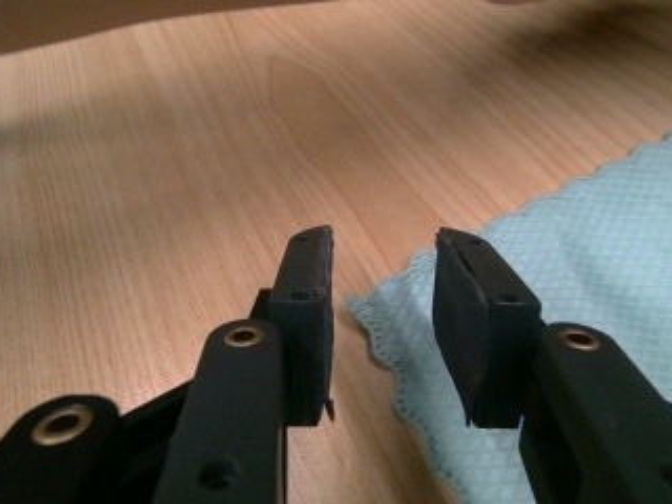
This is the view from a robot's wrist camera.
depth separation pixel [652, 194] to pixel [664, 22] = 4.4 cm
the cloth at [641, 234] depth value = 12.4 cm
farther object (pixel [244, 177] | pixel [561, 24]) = pixel [561, 24]
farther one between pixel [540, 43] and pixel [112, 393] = pixel [540, 43]
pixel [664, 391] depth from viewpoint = 10.0 cm
